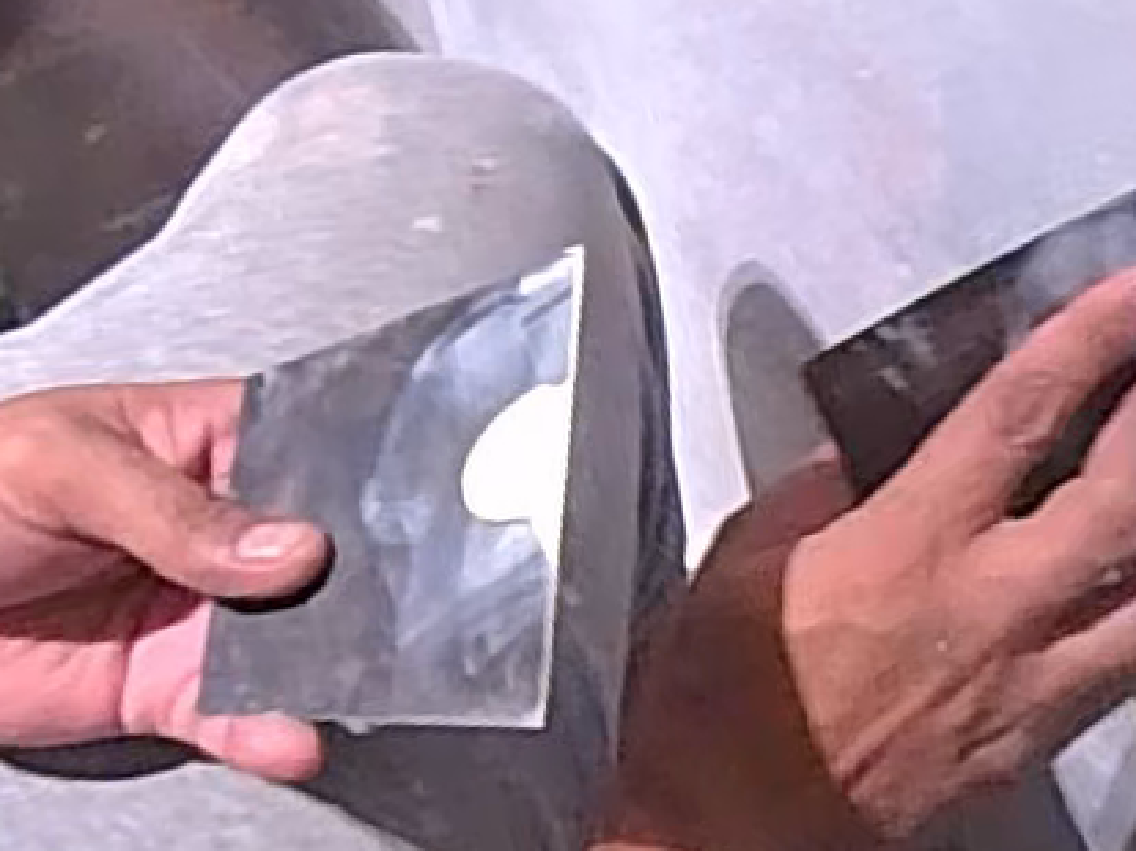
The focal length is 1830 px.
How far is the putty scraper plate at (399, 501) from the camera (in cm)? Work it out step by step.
Edges: (530, 268), (527, 730)
Real size ≈ 9.7 cm
Apparent size = sqrt((530 - 527)^2 + (730 - 268)^2) = 462 px
Distance from the camera = focal length * real size / apparent size = 1830 * 9.7 / 462 = 38.4 cm
